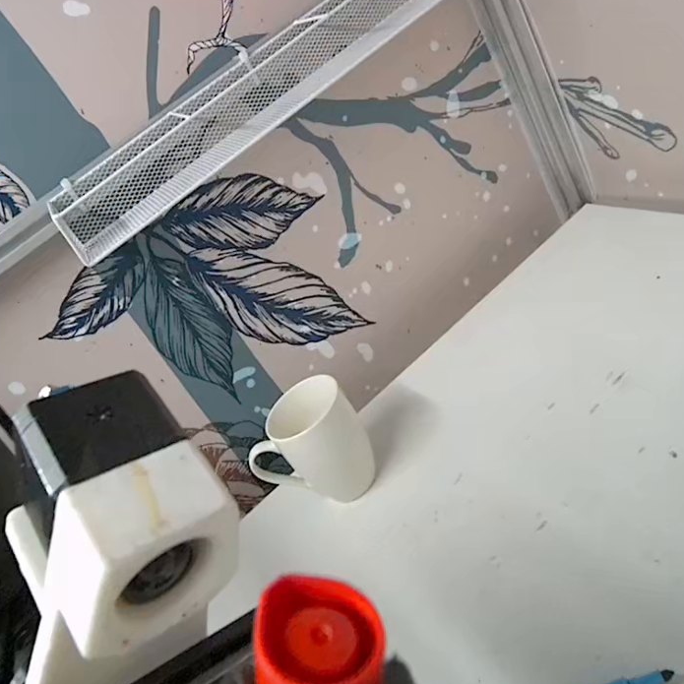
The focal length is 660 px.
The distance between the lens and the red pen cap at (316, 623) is 3 in.
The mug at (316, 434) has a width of 4 in.
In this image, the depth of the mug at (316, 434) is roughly 24 in.
